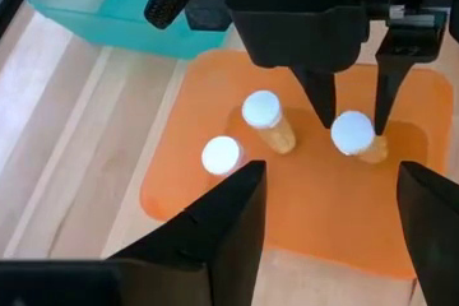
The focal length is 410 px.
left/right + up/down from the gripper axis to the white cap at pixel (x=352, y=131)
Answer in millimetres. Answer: It's 27 millimetres right and 43 millimetres down.
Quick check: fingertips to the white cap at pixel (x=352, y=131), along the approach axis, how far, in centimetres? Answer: Approx. 14.5 centimetres.
